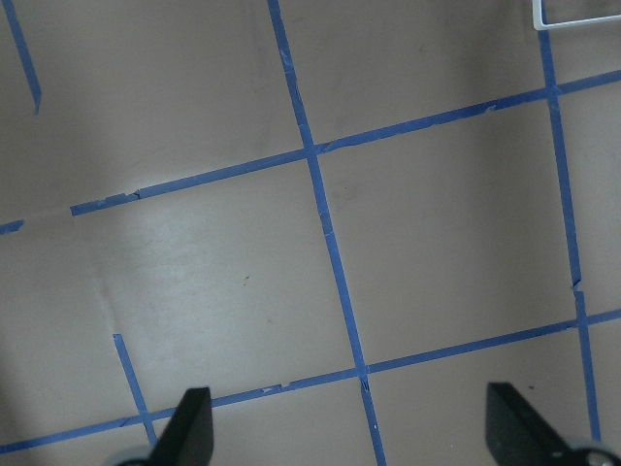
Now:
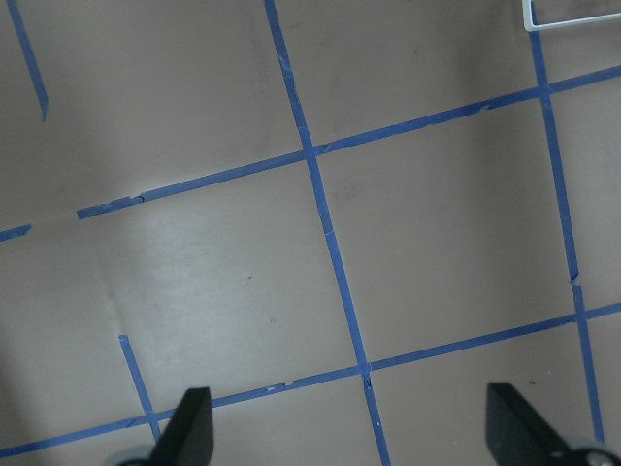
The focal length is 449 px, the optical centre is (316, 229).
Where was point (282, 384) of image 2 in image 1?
[279, 386]
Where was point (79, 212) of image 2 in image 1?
[72, 208]
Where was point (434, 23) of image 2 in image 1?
[441, 20]
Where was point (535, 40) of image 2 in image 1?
[544, 39]
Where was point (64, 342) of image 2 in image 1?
[57, 340]
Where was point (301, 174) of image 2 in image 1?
[301, 173]
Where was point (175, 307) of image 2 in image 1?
[170, 306]
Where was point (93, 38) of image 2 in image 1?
[88, 29]
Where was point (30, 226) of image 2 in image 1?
[23, 222]
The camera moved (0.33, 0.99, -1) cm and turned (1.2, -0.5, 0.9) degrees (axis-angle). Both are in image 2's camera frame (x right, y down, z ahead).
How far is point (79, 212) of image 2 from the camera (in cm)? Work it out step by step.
Same point in image 1: (72, 208)
Lens distortion: small
With the camera's turn undone = (72, 208) rotated by (-1.2, 0.5, -0.9) degrees = (77, 221)
Parallax in y = 221 − 212 = 9 px, too small to triangulate
Estimated depth ≈ 46.1 cm
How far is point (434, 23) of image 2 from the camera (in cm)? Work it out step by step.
Same point in image 1: (441, 20)
Lens distortion: small
With the camera's turn undone = (441, 20) rotated by (-1.2, 0.5, -0.9) degrees = (441, 29)
Parallax in x = 441 − 434 = 7 px, too small to triangulate
Estimated depth ≈ 42.8 cm
